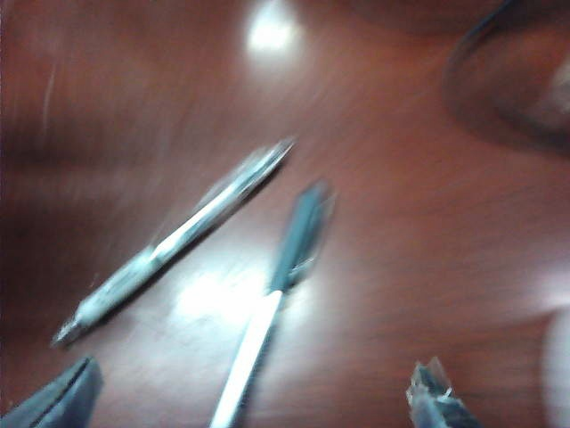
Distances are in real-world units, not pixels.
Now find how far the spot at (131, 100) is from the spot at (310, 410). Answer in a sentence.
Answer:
The real-world distance between the spot at (310, 410) and the spot at (131, 100) is approximately 199 mm.
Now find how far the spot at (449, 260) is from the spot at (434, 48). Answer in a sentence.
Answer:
The real-world distance between the spot at (434, 48) and the spot at (449, 260) is approximately 134 mm.
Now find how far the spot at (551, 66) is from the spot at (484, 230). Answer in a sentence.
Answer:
The real-world distance between the spot at (484, 230) and the spot at (551, 66) is approximately 115 mm.
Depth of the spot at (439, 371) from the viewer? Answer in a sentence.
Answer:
The distance from the camera to the spot at (439, 371) is 168 mm.
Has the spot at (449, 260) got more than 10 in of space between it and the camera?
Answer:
no
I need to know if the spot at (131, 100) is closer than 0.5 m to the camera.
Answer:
yes
